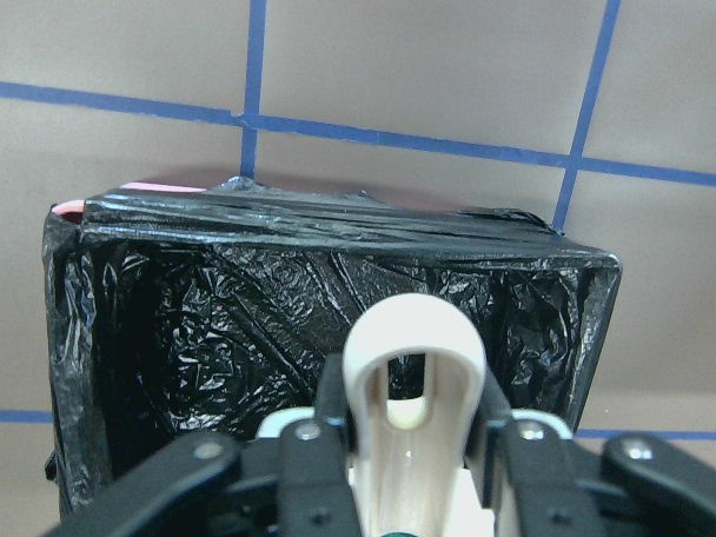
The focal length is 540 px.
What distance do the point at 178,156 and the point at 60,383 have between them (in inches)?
6.23

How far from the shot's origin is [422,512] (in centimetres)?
15.9

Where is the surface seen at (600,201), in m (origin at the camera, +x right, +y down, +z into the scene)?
(0.182, -0.050, 0.409)

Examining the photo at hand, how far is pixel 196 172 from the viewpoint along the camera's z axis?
1.183ft

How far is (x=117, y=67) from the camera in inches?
13.23

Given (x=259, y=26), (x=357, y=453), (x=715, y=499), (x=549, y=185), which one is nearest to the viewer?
(x=715, y=499)

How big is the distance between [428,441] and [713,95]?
38.6 cm

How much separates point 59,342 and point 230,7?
0.218 metres

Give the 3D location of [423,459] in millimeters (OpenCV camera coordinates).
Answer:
(18, 53, 152)

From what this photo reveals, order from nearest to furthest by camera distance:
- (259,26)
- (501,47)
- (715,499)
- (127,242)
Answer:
1. (715,499)
2. (127,242)
3. (259,26)
4. (501,47)

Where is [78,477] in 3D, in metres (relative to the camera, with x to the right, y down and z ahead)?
(-0.148, 0.111, 0.291)

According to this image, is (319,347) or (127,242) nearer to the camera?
(127,242)

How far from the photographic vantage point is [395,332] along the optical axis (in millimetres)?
124

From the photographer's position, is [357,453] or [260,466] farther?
[357,453]

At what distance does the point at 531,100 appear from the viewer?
1.240 feet

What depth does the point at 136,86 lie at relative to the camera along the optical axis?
0.341 meters

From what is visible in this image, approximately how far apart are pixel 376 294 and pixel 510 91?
17.3cm

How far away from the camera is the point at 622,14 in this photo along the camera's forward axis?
0.369 meters

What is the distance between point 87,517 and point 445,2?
35.4 centimetres

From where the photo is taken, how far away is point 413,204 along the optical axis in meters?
0.388

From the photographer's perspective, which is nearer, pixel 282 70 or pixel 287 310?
pixel 282 70

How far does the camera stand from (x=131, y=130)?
348 mm

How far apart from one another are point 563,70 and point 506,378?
0.229 m
